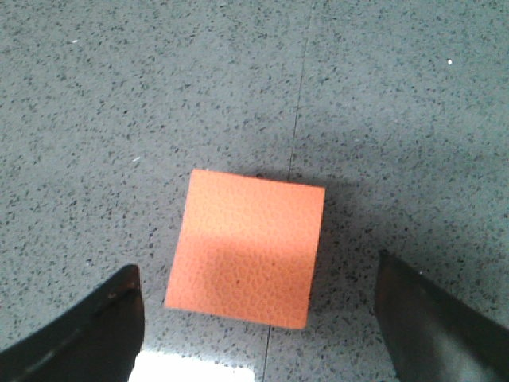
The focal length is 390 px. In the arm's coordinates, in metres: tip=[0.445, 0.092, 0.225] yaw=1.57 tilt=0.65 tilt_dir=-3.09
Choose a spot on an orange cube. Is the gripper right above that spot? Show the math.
Orange cube: at (246, 254)
Spot straight below the gripper: (266, 291)
Error right in the image ~ -0.008 m
Error up in the image ~ 0.015 m
Image right, in the arm's axes = (cos(yaw), sin(yaw)) = (cos(1.57), sin(1.57)) = (0.001, 1.000)
Image up, in the arm's axes = (-sin(yaw), cos(yaw)) = (-1.000, 0.001)
Move = error right * image right + error up * image up = -0.008 * (0.001, 1.000) + 0.015 * (-1.000, 0.001) = (-0.015, -0.008) m
Goal = tip + move = (0.445, 0.092) + (-0.015, -0.008) = (0.430, 0.084) m
Distance to move = sqrt((-0.015)**2 + (-0.008)**2) = 0.017 m
Lined up (within 0.02 m)? 0.017 < 0.02, so yes
